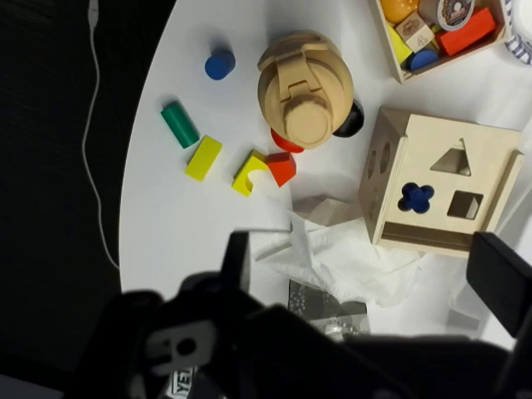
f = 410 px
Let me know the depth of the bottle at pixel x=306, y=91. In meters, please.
roughly 0.334 meters
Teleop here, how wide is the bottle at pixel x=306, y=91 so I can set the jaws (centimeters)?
roughly 8.7 centimeters
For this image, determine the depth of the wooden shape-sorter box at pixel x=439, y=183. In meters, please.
roughly 0.483 meters
